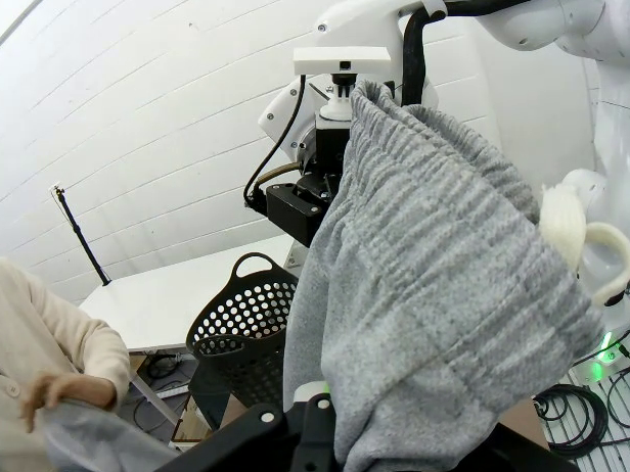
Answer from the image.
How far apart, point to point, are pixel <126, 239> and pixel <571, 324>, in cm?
around 228.4 centimeters
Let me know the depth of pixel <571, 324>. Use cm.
around 6.4 centimeters
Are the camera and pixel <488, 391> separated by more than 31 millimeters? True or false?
true
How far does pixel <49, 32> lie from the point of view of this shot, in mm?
around 1460 millimeters
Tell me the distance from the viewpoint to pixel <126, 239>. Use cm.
around 201.9 centimeters
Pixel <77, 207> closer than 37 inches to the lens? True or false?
false
